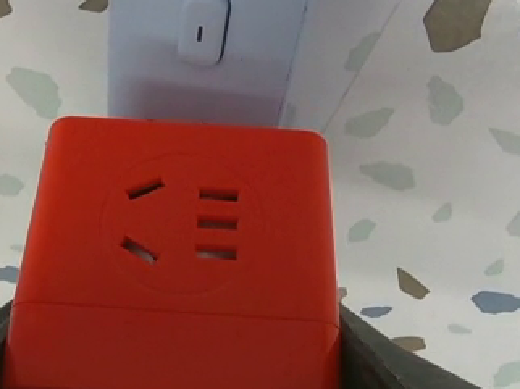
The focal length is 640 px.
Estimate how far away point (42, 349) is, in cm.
11.0
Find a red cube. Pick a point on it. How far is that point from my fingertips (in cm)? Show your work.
Where the fingertips would meet: at (174, 309), depth ≈ 14.9 cm
Red cube: at (176, 318), depth ≈ 11.4 cm
Ahead = object depth − fingertip depth = 11.4 − 14.9 = -3.5 cm
Right of the fingertips ≈ 0.1 cm
Down from the fingertips ≈ -0.3 cm
Straight-line distance = √(ahead² + right² + down²) = √((-3.5)² + 0.1² + (-0.3)²) = 3.5 cm
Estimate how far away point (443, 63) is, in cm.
16.2
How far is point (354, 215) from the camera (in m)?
0.21
